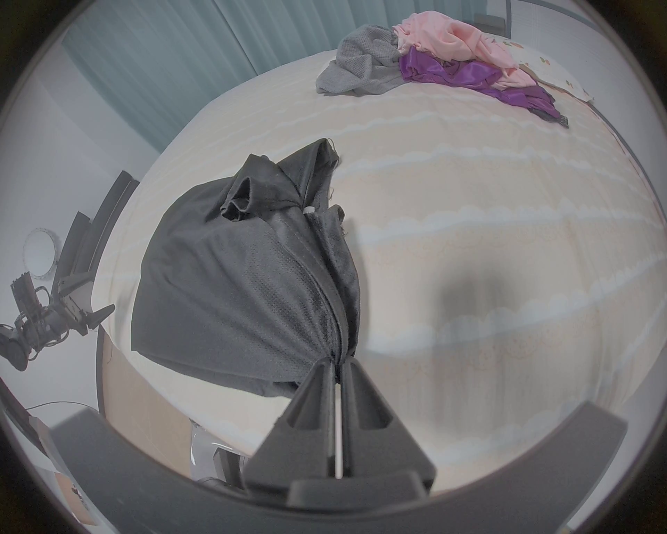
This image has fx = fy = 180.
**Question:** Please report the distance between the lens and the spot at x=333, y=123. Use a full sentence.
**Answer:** The spot at x=333, y=123 appears at a camera distance of 19.9 centimeters.

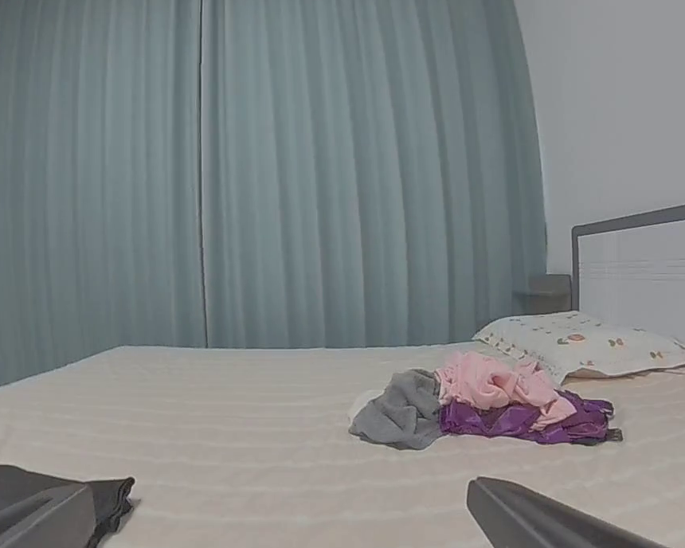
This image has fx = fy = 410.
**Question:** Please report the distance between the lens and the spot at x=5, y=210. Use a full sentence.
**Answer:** The spot at x=5, y=210 appears at a camera distance of 193.2 centimeters.

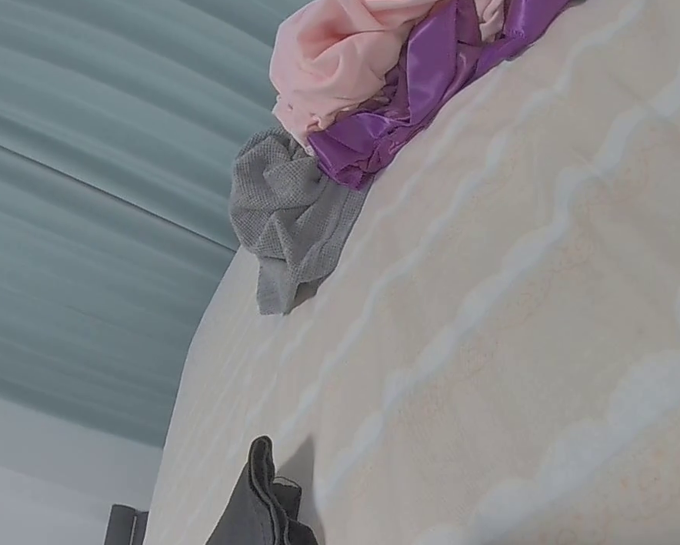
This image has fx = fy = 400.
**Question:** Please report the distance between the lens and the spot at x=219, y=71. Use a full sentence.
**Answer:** The spot at x=219, y=71 appears at a camera distance of 141.9 centimeters.

